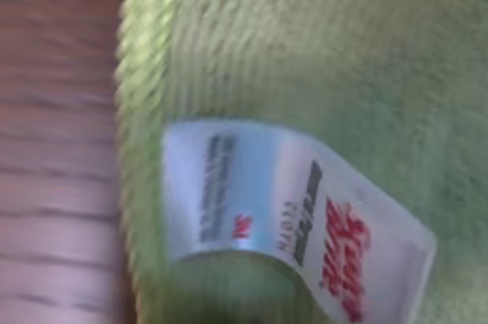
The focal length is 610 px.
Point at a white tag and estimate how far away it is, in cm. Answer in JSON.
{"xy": [266, 196], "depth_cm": 9.1}
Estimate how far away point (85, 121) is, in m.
0.093
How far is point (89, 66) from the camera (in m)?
0.091
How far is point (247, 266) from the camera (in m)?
0.093
